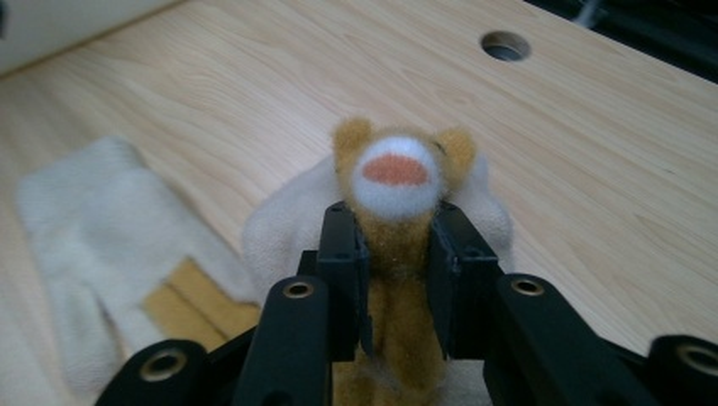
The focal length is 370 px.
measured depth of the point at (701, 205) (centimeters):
26.8
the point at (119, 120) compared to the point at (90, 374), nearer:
point at (90, 374)
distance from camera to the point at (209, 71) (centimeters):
33.4
